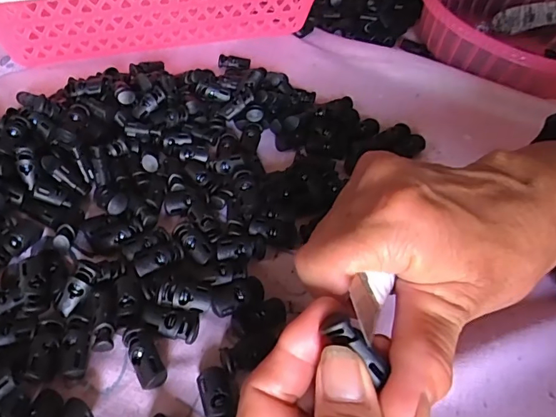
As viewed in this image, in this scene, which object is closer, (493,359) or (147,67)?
(493,359)

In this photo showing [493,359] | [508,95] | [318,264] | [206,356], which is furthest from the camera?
[508,95]

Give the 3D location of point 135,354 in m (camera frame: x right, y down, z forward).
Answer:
(-0.068, 0.068, 0.209)

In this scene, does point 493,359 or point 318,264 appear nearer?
point 318,264

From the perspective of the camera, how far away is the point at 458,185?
206 millimetres

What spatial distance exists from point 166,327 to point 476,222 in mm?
145

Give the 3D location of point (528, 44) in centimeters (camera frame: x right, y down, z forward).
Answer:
(23.8, -16.1, 45.5)

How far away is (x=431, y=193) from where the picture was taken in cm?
18.9

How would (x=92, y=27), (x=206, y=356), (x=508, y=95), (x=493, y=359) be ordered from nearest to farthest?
(x=206, y=356) → (x=493, y=359) → (x=92, y=27) → (x=508, y=95)

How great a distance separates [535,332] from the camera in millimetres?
258

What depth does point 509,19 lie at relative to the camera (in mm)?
452

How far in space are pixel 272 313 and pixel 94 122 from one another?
16.8cm

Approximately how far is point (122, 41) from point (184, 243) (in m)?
0.192

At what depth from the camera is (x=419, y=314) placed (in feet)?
0.605

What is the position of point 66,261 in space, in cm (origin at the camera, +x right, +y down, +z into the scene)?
(-11.6, 2.9, 23.2)

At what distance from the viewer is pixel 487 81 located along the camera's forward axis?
0.380 m

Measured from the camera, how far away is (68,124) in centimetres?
26.1

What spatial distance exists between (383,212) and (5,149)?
21.1 cm

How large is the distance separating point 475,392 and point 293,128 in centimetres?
18.5

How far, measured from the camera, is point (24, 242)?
23.1 centimetres

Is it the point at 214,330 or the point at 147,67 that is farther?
the point at 147,67

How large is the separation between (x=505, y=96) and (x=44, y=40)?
36.7 cm

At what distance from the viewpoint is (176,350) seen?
8.67 inches
